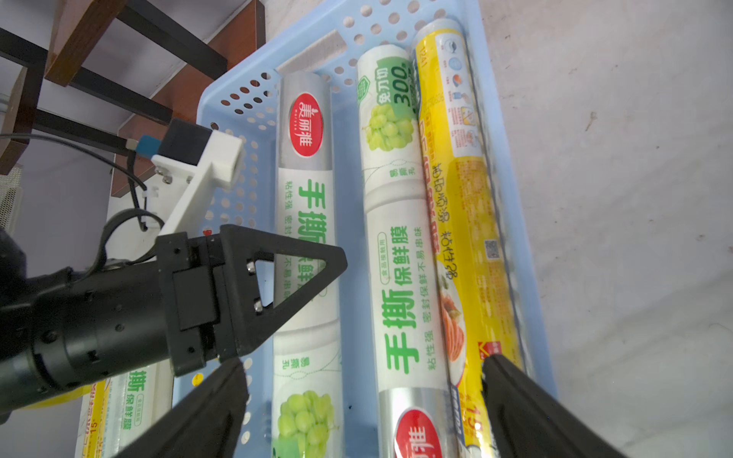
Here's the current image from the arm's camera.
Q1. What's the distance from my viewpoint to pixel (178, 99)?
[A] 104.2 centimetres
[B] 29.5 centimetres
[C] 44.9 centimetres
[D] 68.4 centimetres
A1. [C]

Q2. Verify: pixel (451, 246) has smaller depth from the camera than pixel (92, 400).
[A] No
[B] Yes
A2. [B]

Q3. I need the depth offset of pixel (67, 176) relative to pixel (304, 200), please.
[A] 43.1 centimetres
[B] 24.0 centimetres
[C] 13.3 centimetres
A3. [A]

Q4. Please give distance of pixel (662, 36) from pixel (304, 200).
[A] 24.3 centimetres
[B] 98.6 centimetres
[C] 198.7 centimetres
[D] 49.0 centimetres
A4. [A]

